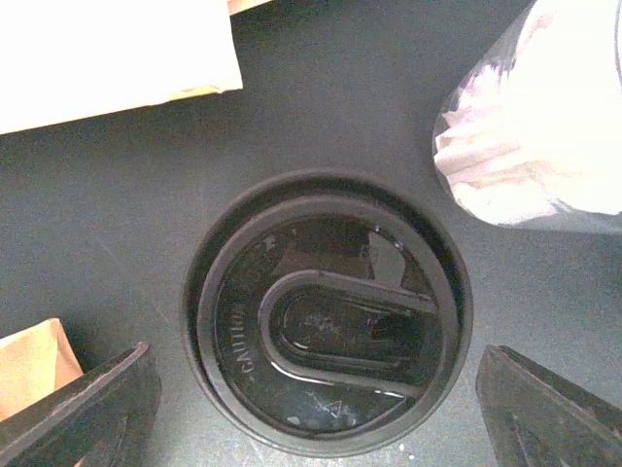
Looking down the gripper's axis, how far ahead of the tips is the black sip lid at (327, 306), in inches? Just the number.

0.6

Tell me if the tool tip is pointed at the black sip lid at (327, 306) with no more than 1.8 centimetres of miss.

Yes

